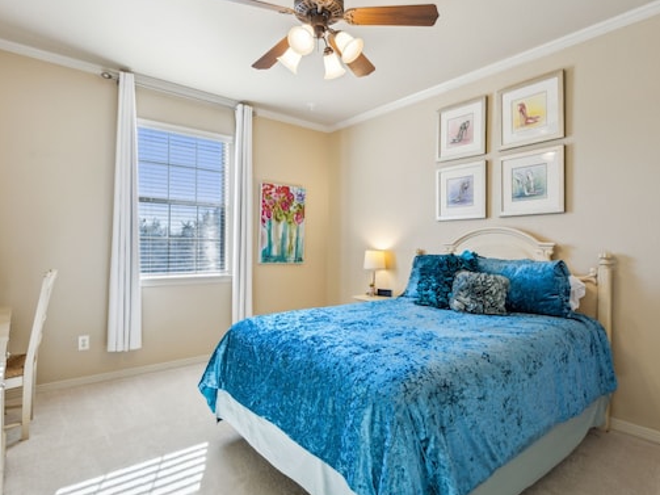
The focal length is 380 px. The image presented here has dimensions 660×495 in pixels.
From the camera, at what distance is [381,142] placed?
4.26 m

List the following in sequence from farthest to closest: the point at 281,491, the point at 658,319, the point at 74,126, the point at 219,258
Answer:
the point at 219,258, the point at 74,126, the point at 658,319, the point at 281,491

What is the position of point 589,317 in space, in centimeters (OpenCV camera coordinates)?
(176, 47, 254)

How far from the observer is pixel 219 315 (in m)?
4.09

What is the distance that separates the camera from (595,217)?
267 centimetres

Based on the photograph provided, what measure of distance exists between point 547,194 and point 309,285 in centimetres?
283

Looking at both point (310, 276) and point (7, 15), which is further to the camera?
point (310, 276)

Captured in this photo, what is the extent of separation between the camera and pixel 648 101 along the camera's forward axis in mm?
2437

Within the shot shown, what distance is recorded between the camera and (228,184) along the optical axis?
4166 mm

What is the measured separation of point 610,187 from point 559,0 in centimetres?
126

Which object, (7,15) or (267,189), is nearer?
(7,15)

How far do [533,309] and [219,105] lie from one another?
3.53 meters

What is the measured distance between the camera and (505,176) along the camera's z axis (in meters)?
3.14

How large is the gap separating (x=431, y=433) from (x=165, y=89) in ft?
12.3

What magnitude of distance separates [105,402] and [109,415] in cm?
28

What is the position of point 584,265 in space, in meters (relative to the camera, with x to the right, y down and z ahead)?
(1.84, 0.13, 2.71)

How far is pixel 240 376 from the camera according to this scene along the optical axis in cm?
214

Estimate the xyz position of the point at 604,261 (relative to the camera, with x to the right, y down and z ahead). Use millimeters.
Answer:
(1857, 96, 2544)

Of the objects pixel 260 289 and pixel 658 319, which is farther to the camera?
pixel 260 289

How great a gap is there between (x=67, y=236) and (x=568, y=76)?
13.8ft

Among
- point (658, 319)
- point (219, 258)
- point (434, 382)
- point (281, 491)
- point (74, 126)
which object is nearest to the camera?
point (434, 382)

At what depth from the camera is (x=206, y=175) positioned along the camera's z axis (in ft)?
13.3

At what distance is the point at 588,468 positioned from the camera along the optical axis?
207cm
